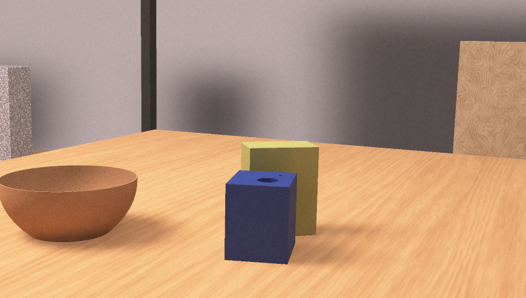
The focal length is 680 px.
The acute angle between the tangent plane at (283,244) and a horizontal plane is 90°.
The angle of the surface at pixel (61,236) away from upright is 45°.
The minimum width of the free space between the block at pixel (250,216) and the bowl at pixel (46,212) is 11.8 cm.
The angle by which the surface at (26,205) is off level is 80°.
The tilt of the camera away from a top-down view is 81°.
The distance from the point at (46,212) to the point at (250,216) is 21.3 cm.
